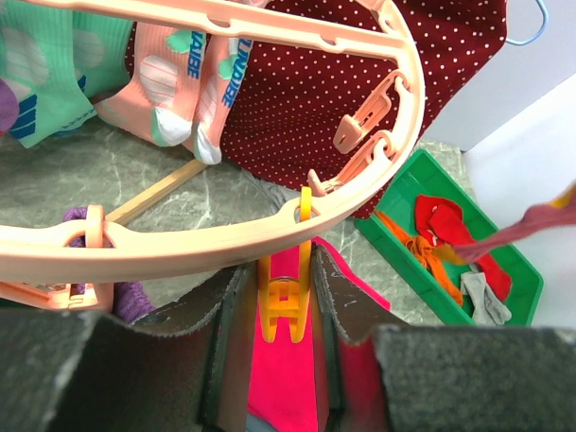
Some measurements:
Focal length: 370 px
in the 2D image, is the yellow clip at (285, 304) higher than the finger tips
No
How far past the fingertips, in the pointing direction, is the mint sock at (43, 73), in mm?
243 mm
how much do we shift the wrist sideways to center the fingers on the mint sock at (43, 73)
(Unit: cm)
Left 24.9 cm
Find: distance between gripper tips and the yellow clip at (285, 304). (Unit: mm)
21 mm
